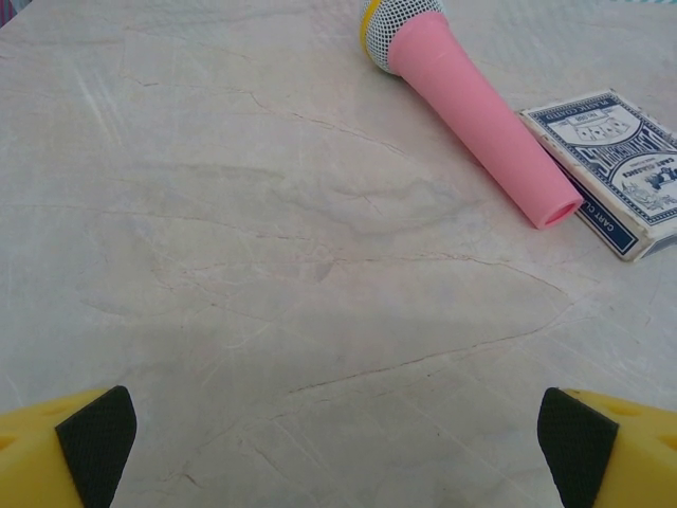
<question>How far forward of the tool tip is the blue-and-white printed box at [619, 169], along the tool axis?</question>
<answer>Looks like 11.8 cm.</answer>
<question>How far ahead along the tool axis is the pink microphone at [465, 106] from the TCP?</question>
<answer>14.9 cm ahead.</answer>
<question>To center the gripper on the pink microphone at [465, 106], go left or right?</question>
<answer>I'd say right.</answer>
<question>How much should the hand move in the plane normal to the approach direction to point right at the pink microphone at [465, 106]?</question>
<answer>The in-plane displacement from the gripper axis to the pink microphone at [465, 106] amounts to 6.6 cm to the right and 4.9 cm up.</answer>
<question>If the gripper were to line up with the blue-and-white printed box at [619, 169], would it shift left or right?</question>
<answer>The answer is right.</answer>
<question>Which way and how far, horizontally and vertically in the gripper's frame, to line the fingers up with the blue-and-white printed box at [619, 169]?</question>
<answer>It's 13.1 cm to the right and 2.5 cm up.</answer>
